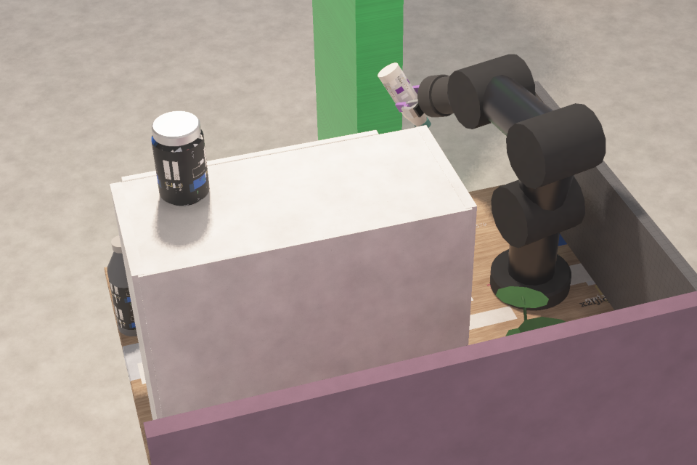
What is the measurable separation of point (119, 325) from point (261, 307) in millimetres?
555

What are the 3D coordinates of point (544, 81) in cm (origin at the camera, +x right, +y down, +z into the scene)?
(66.5, -51.2, 402.6)

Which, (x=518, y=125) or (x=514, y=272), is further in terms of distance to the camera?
(x=514, y=272)

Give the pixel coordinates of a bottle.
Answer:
(401, 90)

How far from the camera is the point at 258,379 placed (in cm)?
157.5

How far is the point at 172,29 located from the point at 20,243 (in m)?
1.26

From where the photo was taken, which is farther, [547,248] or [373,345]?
[547,248]

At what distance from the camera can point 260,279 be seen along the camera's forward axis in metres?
1.47

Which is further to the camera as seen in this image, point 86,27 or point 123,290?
point 86,27

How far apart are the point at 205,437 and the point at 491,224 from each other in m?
1.18

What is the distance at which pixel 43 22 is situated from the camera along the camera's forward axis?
4408 millimetres

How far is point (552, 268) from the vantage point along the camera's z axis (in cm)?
200.2

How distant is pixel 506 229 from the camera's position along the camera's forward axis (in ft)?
6.41

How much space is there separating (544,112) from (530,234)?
0.20 meters

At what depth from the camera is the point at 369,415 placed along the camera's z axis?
114.7 centimetres

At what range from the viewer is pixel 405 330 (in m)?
1.60

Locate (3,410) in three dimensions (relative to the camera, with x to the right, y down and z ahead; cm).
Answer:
(-84.6, 43.7, 290.3)

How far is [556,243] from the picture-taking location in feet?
6.46
